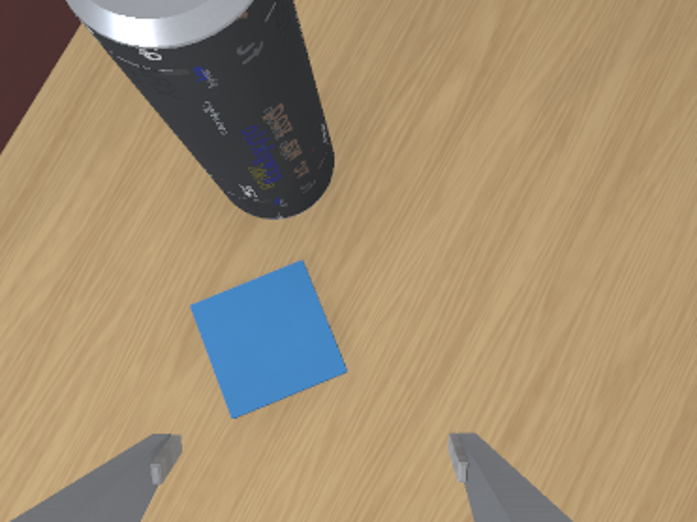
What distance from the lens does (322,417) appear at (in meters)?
0.247

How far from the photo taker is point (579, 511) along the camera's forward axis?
0.227 meters

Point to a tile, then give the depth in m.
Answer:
(267, 338), 0.253 m

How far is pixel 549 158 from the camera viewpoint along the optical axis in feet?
0.873

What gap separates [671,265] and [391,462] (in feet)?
0.488

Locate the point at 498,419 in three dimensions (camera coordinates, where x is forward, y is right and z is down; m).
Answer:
(0.240, 0.064, 0.068)

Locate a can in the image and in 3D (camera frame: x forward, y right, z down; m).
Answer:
[201,29], at (0.144, -0.033, -0.052)

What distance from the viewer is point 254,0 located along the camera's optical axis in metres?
0.147

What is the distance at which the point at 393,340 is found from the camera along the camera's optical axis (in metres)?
0.252

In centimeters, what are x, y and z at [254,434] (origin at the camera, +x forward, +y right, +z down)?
(24.7, -4.0, 7.6)

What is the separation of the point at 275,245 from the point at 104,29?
0.434 feet

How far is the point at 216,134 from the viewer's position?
187mm

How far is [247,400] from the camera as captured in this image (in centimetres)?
24.7

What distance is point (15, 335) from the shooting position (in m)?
0.268

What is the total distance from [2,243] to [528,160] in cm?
24.2
